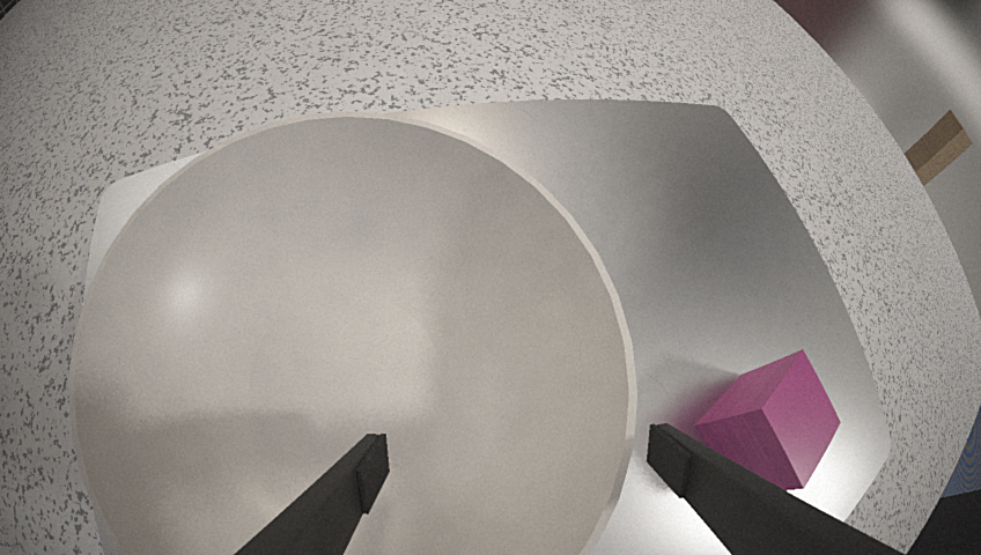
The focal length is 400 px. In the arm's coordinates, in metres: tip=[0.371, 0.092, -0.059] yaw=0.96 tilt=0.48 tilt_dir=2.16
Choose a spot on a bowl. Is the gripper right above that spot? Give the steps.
Bowl: pixel (349, 337)
Where the gripper would land: (507, 454)
Gap right in the image: about -0.058 m
Gap up in the image: about 0.043 m
Image right, in the arm's axes = (cos(yaw), sin(yaw)) = (cos(0.96), sin(0.96)) = (0.574, 0.819)
Image up, in the arm's axes = (-sin(yaw), cos(yaw)) = (-0.819, 0.574)
Move = gap right * image right + gap up * image up = -0.058 * (0.574, 0.819) + 0.043 * (-0.819, 0.574) = (-0.069, -0.023) m
Target = tip + move = (0.371, 0.092) + (-0.069, -0.023) = (0.302, 0.069) m
Distance to move = sqrt((-0.069)^2 + (-0.023)^2) = 0.073 m
Lined up (within 0.02 m)? 0.073 >= 0.02, so no
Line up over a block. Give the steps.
Block: pixel (774, 421)
Where the gripper would land: (507, 454)
Gap right in the image: about 0.101 m
Gap up in the image: about 0.000 m
Image right, in the arm's axes = (cos(yaw), sin(yaw)) = (cos(0.96), sin(0.96)) = (0.574, 0.819)
Image up, in the arm's axes = (-sin(yaw), cos(yaw)) = (-0.819, 0.574)
Move = gap right * image right + gap up * image up = 0.101 * (0.574, 0.819) + 0.000 * (-0.819, 0.574) = (0.058, 0.083) m
Target = tip + move = (0.371, 0.092) + (0.058, 0.083) = (0.429, 0.175) m
Distance to move = sqrt(0.058^2 + 0.083^2) = 0.101 m
Lined up already (within 0.02 m)? 0.101 >= 0.02, so no
